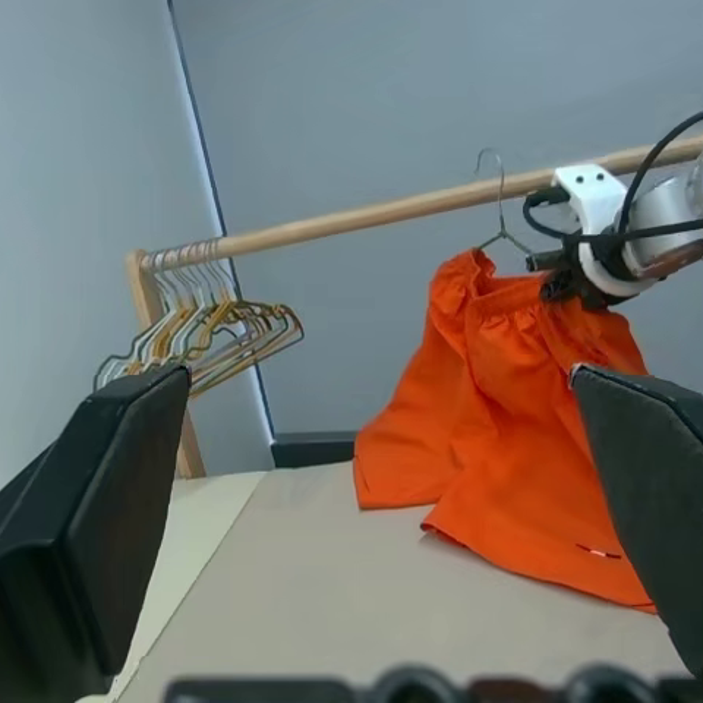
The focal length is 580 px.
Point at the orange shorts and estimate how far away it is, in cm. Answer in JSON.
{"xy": [478, 435], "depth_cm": 61.1}
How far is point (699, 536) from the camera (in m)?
0.069
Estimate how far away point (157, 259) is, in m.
0.767
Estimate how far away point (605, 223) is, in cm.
42.2
